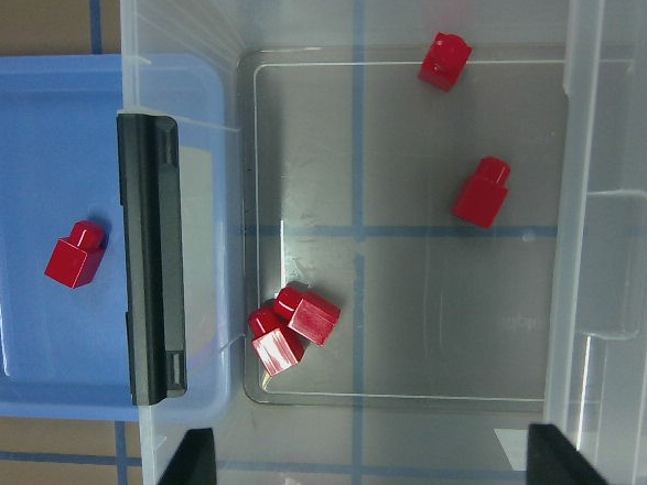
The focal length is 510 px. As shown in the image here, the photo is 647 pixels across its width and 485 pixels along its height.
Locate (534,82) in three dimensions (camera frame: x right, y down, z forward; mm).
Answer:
(182, -139, 444)

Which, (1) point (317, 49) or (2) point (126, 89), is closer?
(2) point (126, 89)

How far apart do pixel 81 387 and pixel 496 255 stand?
1.396 feet

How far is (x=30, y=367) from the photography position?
1.696 ft

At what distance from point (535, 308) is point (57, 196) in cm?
46.3

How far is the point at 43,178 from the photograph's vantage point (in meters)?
0.493

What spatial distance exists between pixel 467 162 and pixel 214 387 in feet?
0.972

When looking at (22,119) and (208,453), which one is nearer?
(208,453)

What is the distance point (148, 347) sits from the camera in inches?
12.56

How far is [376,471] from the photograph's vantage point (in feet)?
1.637

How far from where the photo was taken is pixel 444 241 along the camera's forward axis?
0.467m

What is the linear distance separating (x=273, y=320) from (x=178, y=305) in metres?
0.146

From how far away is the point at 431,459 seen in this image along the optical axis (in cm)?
49.3

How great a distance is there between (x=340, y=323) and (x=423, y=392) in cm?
10.4

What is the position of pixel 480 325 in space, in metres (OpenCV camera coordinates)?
(0.146, 0.078, 0.473)

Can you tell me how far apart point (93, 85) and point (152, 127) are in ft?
0.686

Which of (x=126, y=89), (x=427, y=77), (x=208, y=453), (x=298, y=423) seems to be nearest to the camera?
(x=208, y=453)

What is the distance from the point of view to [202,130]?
0.391m

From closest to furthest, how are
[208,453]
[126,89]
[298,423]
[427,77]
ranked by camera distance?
[208,453] < [126,89] < [427,77] < [298,423]

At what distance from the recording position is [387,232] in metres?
0.470

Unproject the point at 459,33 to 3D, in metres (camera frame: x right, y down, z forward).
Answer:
(0.114, -0.175, 0.432)

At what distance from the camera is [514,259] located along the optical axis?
1.521ft

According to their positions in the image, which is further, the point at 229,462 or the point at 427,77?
the point at 229,462
